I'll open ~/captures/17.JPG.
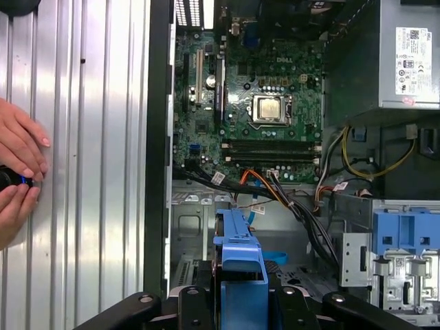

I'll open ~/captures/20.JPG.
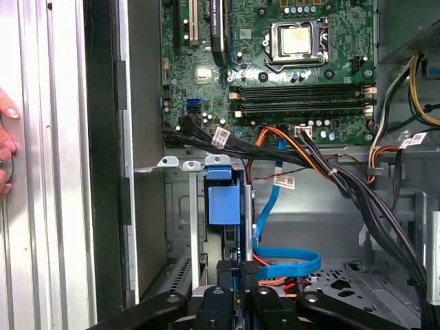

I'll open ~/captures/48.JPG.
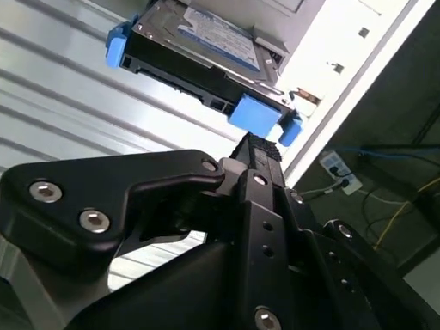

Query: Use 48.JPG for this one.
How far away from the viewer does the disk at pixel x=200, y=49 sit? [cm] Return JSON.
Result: {"result_cm": 20.1}
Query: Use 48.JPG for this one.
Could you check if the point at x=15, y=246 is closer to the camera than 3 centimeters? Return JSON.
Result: {"result": false}
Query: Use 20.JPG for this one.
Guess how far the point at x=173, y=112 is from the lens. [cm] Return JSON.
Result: {"result_cm": 32.8}
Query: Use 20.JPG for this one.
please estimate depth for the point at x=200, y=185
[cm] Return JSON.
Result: {"result_cm": 19.4}
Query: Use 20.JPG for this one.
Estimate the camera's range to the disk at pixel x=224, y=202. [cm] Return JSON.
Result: {"result_cm": 18.7}
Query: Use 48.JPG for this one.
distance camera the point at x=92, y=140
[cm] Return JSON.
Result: {"result_cm": 38.7}
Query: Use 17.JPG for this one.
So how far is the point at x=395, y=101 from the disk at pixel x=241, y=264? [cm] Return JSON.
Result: {"result_cm": 29.2}
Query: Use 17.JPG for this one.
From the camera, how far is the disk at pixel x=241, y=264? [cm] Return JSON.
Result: {"result_cm": 12.9}
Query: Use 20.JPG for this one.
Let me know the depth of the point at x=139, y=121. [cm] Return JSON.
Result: {"result_cm": 24.5}
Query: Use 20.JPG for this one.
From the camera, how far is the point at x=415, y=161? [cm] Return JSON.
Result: {"result_cm": 23.8}
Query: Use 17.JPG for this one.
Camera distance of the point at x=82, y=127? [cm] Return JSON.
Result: {"result_cm": 45.7}
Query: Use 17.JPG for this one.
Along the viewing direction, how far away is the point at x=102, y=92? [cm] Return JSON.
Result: {"result_cm": 45.8}
